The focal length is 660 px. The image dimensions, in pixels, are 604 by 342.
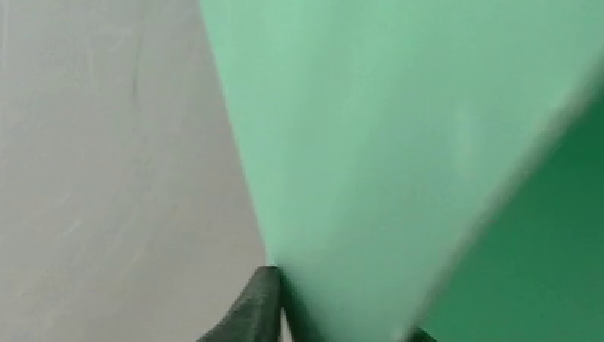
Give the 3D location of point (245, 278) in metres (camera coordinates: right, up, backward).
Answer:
(-0.040, -0.076, -0.467)

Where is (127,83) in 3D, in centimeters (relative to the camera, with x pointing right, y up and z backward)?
(-9.8, 4.9, -37.8)

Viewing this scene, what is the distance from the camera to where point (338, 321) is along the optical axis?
11.7 cm

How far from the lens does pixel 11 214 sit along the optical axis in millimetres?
373

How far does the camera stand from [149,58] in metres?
0.38

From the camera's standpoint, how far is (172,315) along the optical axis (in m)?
0.45

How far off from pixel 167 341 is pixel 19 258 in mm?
120

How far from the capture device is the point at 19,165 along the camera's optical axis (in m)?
0.37

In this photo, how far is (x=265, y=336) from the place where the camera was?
10.3cm

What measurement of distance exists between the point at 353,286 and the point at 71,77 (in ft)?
0.94

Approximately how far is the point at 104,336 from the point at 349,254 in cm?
34.8

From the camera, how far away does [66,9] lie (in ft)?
1.15

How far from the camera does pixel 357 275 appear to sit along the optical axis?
0.12 m

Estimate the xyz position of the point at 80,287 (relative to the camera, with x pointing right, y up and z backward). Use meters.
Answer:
(-0.137, -0.072, -0.410)

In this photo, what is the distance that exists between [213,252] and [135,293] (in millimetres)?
57

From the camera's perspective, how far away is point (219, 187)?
1.412ft

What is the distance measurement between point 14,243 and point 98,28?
0.13 metres
